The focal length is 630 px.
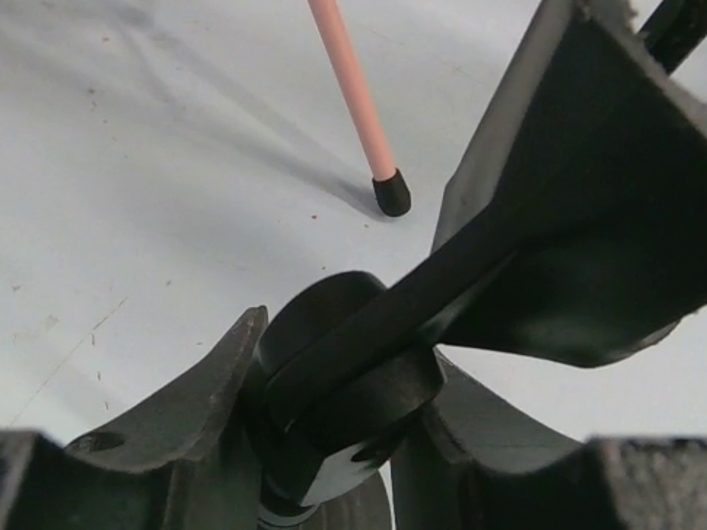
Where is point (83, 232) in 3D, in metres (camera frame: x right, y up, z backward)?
(-0.149, 0.018, -0.341)

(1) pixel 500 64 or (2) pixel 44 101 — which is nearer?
(2) pixel 44 101

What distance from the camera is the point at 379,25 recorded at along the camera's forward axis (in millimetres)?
459

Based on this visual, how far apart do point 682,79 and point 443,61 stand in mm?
195

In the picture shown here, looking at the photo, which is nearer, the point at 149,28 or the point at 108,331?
the point at 108,331

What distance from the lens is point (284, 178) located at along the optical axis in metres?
0.381

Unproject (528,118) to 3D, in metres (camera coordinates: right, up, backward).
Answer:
(0.017, 0.014, -0.061)

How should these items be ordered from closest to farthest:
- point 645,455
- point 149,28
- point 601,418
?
point 645,455, point 601,418, point 149,28

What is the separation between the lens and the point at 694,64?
0.498 metres

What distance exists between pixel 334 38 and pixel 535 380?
0.211m

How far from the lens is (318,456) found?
0.328 feet

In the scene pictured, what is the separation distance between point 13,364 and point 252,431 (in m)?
0.258

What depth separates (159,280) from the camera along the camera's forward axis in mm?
335

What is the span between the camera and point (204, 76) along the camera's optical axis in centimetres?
40.8

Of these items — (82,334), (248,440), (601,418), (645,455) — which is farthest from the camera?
(601,418)

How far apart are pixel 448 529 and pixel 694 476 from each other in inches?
1.13

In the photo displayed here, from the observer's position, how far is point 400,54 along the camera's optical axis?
448 millimetres

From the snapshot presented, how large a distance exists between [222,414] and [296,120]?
1.111ft

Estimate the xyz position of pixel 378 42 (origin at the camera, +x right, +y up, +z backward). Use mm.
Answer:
(18, 161, -450)

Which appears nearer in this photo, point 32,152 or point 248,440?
point 248,440

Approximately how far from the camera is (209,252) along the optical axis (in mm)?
349

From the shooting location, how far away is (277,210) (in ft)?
1.209

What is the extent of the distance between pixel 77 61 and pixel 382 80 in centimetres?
20.2
